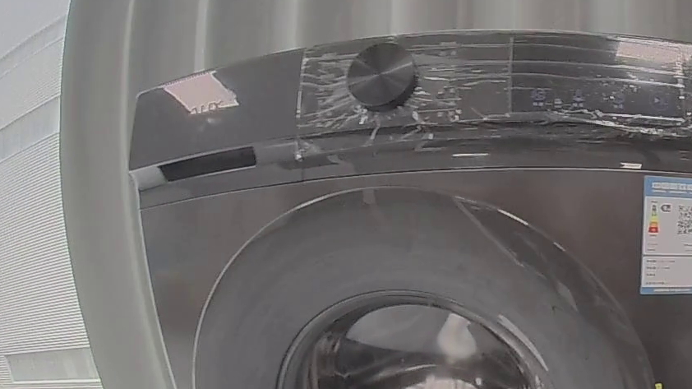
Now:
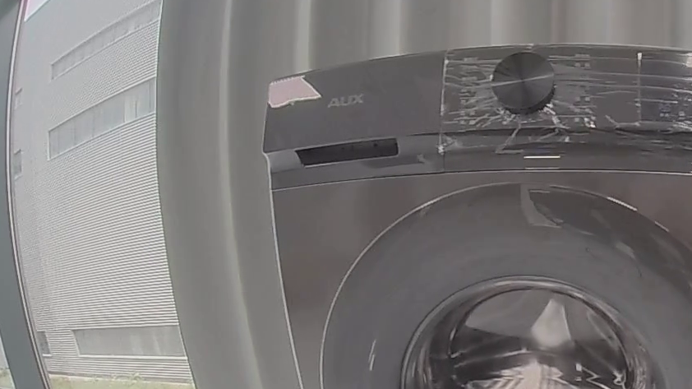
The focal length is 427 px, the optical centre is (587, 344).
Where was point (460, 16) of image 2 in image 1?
[361, 14]
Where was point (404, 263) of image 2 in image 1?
[266, 281]
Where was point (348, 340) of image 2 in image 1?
[218, 366]
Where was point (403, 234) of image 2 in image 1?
[262, 250]
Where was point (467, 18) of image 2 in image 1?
[367, 15]
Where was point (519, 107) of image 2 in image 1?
[377, 104]
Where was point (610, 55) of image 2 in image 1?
[479, 42]
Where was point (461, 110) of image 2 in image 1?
[318, 111]
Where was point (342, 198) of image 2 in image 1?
[207, 213]
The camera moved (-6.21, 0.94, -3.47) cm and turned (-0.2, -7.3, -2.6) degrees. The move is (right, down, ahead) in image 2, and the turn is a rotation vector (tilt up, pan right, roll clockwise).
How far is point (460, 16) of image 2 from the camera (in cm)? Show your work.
Match in image 1: (361, 14)
Lens distortion: too large to triangulate
Depth ≈ 70.1 cm
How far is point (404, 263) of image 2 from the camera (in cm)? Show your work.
Match in image 1: (266, 281)
Lens distortion: too large to triangulate
Depth ≈ 39.0 cm
